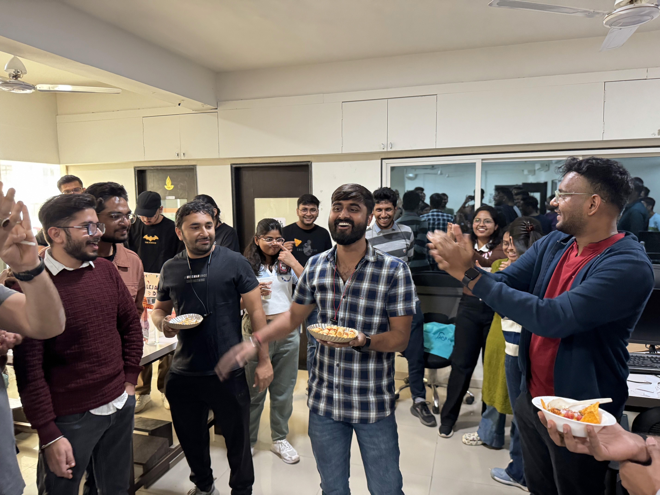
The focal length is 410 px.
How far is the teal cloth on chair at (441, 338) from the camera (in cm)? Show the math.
Edge pixels: (439, 322), (439, 356)
Actual size ≈ 28.0 cm
Size in pixels = 356 - 322 = 34 px
Distance = focal length · actual size / size in pixels = 410 · 28.0 / 34 = 337.6 cm
